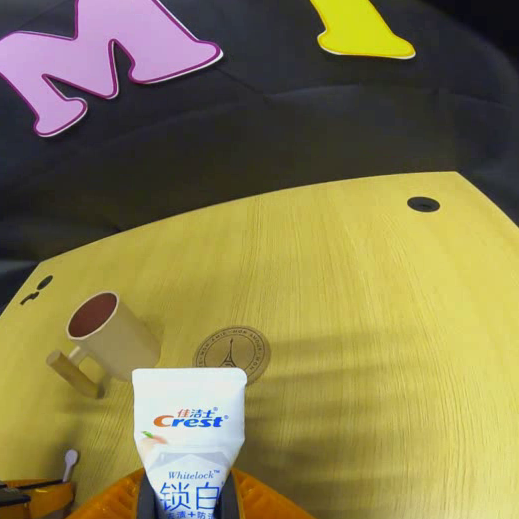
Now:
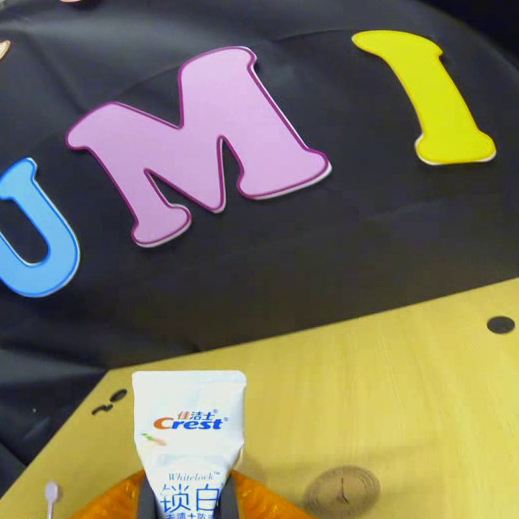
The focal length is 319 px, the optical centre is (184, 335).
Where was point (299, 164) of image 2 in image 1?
[190, 53]
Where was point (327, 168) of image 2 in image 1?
[219, 55]
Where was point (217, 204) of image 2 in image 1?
[111, 92]
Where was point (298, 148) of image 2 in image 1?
[189, 40]
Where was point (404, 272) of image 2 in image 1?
[310, 150]
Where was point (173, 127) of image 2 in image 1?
[68, 39]
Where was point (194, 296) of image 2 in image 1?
[99, 179]
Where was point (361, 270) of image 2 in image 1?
[262, 147]
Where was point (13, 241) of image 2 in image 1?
out of view
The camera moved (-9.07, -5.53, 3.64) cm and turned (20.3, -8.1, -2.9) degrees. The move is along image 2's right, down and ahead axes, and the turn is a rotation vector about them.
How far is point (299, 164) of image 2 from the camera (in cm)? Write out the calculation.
In image 1: (190, 53)
Lens distortion: too large to triangulate
Depth by eye ≈ 39.6 cm
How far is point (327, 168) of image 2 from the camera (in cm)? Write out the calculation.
In image 1: (219, 55)
Lens distortion: too large to triangulate
Depth by eye ≈ 38.7 cm
